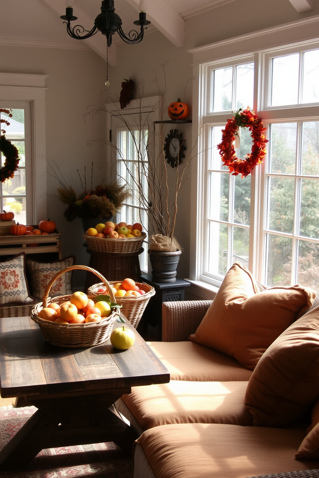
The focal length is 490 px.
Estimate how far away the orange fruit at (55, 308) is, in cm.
228.9
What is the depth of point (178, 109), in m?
3.756
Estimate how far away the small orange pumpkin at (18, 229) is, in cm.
434.0
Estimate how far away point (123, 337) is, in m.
2.170
